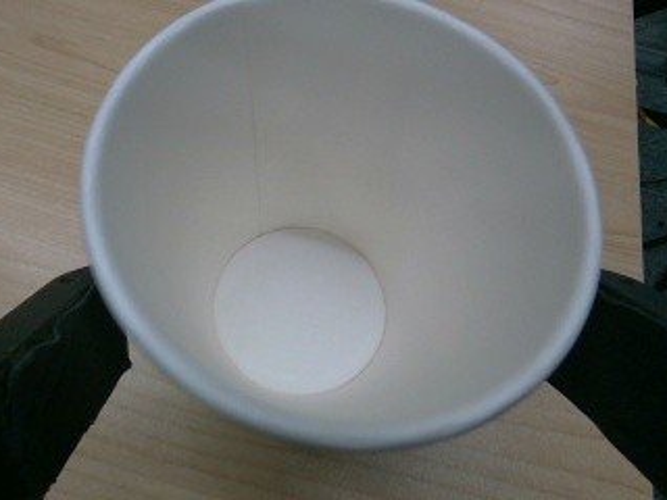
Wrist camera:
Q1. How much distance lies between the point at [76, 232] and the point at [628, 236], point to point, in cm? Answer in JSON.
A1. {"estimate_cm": 22.2}

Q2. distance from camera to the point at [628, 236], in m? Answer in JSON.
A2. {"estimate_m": 0.199}

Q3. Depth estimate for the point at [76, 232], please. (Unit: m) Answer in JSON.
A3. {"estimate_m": 0.161}

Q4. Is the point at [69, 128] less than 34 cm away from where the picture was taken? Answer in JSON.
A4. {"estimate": true}

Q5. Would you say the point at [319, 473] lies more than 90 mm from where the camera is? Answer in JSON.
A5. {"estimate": true}

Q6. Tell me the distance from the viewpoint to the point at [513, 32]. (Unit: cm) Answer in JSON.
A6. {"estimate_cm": 24.2}

